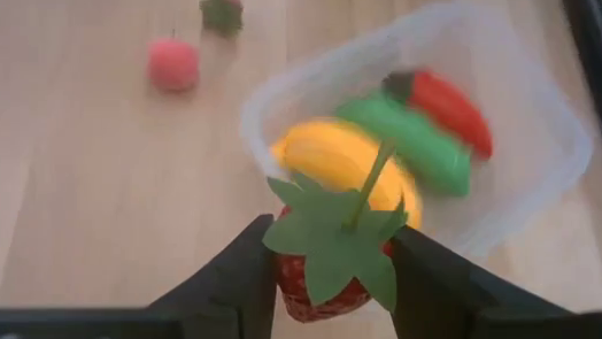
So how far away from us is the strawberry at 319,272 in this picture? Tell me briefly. It's about 8.2 centimeters away.
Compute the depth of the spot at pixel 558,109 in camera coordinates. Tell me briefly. Its depth is about 29.7 centimeters.
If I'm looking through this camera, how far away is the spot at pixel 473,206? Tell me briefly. 24.8 centimeters or so.
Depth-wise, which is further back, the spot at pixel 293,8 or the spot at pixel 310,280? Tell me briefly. The spot at pixel 293,8 is the farther one.
